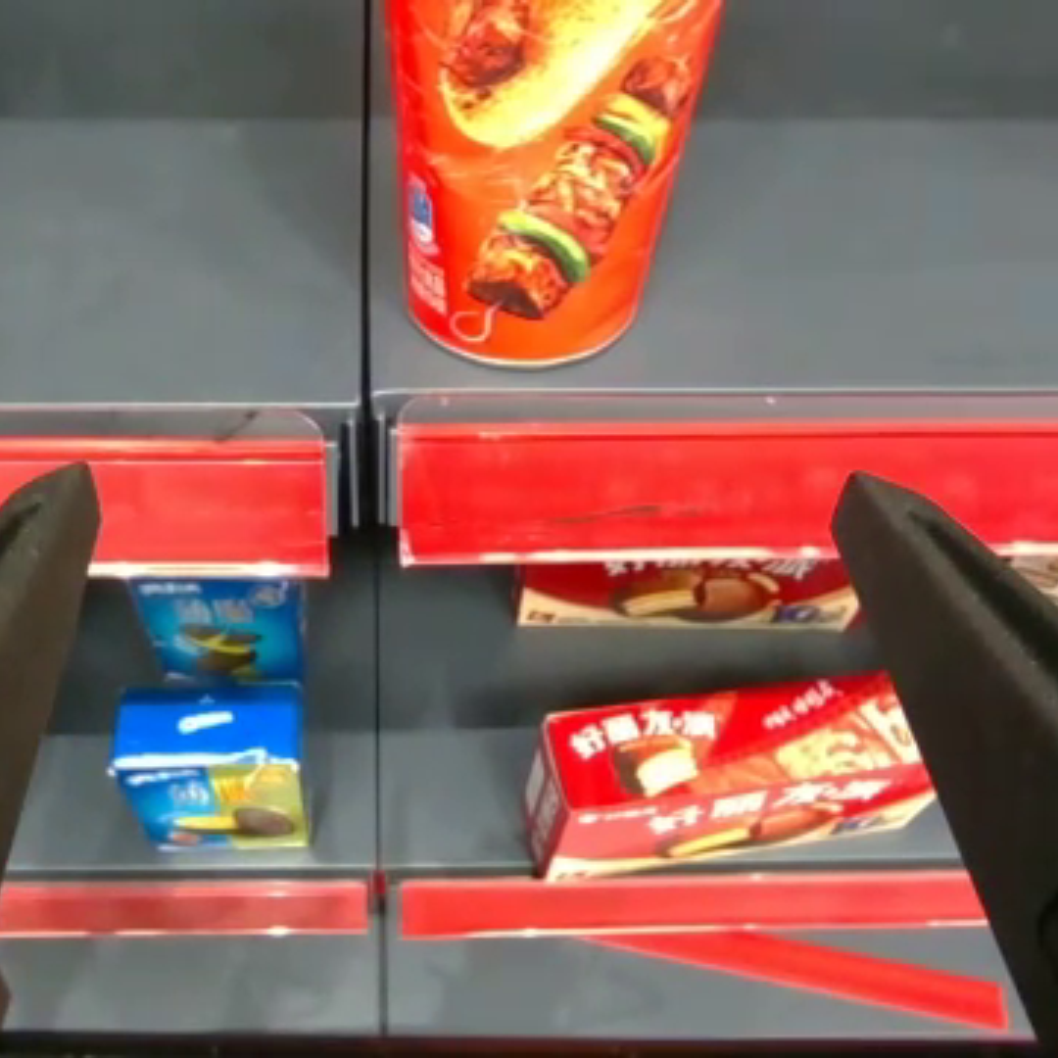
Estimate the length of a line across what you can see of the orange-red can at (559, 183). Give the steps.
Real size ≈ 6.4 cm
Edges: (404, 183), (671, 183)
Apparent size = 671 - 404 = 267 px
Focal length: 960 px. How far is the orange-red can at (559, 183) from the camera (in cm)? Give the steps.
Distance = focal length × real size / apparent size = 960 × 6.4 / 267 = 23.0 cm
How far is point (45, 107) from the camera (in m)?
0.356
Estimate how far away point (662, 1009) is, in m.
0.812
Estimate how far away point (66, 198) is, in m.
0.322
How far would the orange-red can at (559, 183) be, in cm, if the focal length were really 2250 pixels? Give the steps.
Distance = focal length × real size / apparent size = 2250 × 6.4 / 267 = 53.9 cm
